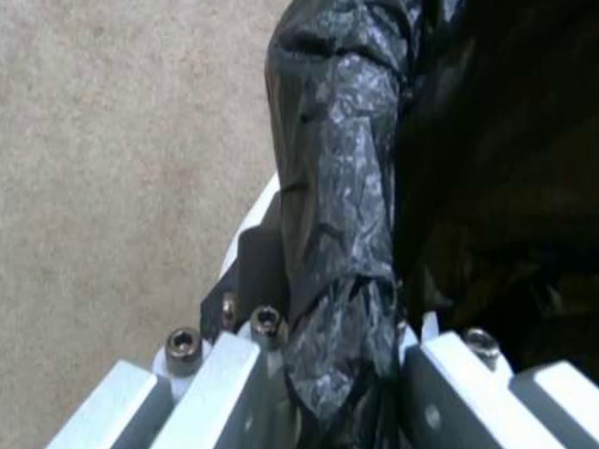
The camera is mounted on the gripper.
Is it the case that the spot at (250, 336) is closer to the camera than the spot at (92, 2)? (yes/no) Yes.
Which one is deeper in the image, the spot at (434, 41) or the spot at (102, 282)? The spot at (102, 282).
Give me the direct distance from the spot at (32, 49) to the spot at (434, 41). No need to be exact. 0.52 meters.
What's the distance to the spot at (32, 49) from the camera position? No need to be exact. 0.48 meters.
The spot at (345, 430) closer than the spot at (123, 27)? (yes/no) Yes.
Could you work out the distance between the spot at (92, 2) and the spot at (102, 282)? No need to be exact. 0.30 meters.
